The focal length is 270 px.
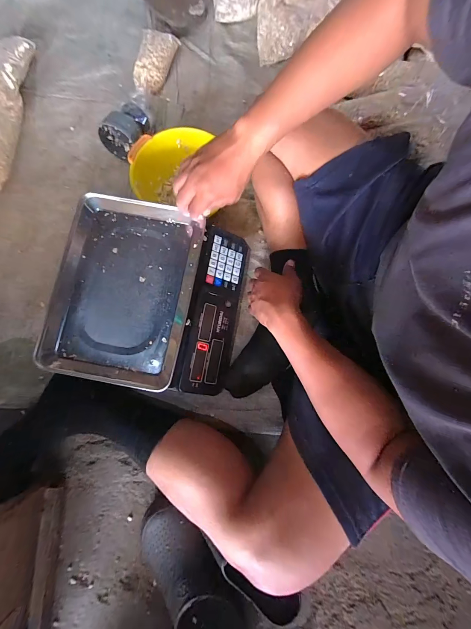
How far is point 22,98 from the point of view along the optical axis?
69.8 centimetres

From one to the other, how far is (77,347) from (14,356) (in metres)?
0.21

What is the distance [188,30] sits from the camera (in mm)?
744

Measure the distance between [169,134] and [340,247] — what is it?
0.43 metres

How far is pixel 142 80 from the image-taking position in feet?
2.21

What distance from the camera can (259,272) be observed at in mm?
518

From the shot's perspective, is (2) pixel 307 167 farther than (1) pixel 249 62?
No

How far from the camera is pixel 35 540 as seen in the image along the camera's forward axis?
48.5 cm

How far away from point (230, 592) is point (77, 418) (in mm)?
396

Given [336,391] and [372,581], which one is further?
[372,581]

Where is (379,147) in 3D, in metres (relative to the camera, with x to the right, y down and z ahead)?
(0.246, -0.285, 0.469)

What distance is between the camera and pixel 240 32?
2.470 feet

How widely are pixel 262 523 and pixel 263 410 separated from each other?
202 millimetres

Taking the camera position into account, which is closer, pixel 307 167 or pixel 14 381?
pixel 307 167

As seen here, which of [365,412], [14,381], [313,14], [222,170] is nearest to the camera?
[365,412]

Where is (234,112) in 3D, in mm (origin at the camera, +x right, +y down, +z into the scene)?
(-2, -519, 705)

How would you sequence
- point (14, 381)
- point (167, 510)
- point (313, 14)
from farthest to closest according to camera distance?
point (313, 14), point (14, 381), point (167, 510)

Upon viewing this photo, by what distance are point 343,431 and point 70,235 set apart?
57.4cm

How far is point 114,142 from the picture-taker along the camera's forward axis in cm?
67.0

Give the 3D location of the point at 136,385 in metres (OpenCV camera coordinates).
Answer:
(-0.167, 0.119, 0.462)

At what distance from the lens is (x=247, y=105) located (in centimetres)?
70.3

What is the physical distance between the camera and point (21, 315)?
60.2 centimetres

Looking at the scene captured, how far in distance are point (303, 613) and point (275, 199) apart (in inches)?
30.80
